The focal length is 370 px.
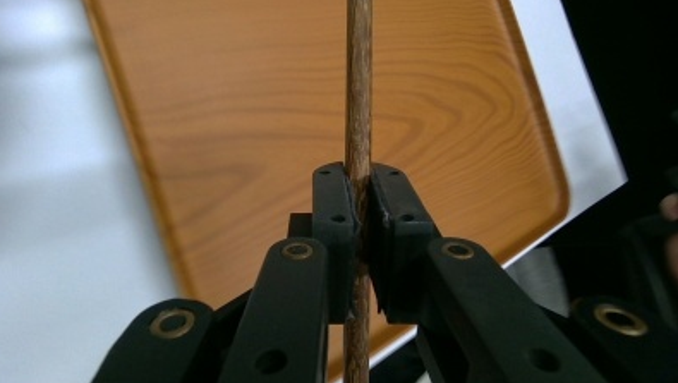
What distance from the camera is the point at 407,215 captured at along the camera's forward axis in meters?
0.083

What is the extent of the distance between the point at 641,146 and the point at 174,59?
599mm

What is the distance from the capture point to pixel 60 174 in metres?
0.160

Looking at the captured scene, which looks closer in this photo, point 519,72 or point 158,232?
point 158,232

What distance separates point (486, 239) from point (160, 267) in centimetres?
24.8

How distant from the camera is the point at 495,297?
2.41 inches

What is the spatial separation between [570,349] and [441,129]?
10.41 inches

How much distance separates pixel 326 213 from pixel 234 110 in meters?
0.142

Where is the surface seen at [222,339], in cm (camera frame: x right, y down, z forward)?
(-2.1, 2.7, 6.6)

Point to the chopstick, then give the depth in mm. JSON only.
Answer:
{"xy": [359, 119], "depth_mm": 102}

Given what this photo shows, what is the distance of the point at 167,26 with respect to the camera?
7.55 inches

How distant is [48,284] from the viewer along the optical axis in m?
0.151

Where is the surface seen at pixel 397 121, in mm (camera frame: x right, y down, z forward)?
(43, -51, 274)

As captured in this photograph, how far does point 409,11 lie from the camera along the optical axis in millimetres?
303

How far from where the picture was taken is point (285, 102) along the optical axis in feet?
0.737

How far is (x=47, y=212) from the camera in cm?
15.5

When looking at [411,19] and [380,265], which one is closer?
[380,265]

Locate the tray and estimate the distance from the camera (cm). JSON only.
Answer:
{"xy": [268, 100], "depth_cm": 21.8}

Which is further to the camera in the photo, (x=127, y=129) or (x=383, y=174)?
(x=127, y=129)
